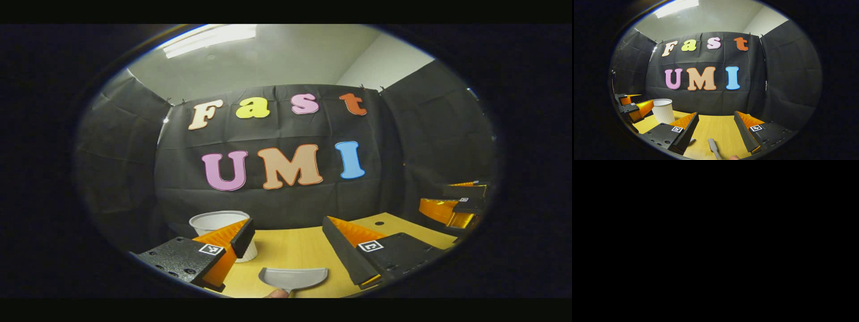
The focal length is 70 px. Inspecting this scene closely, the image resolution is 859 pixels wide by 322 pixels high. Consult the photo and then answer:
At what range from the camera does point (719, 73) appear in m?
0.738

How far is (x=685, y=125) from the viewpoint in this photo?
0.087m

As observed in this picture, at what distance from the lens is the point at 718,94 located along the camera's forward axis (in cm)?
72.9

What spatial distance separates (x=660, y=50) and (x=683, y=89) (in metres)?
0.803

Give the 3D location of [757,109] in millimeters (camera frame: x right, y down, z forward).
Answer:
(522, 402, 743)

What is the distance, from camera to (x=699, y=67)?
73.5 centimetres

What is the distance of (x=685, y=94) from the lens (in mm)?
725

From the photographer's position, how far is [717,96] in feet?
2.392

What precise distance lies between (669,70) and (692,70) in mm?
314

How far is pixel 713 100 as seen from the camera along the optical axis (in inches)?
28.64

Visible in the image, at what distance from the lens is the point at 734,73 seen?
73.5 centimetres

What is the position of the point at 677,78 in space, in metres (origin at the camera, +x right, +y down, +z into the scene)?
(-0.447, -0.047, 0.730)

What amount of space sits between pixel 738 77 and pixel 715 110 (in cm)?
48.1

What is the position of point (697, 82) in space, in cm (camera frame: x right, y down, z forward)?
(-20.1, 0.7, 73.2)

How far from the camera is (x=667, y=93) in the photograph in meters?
0.722
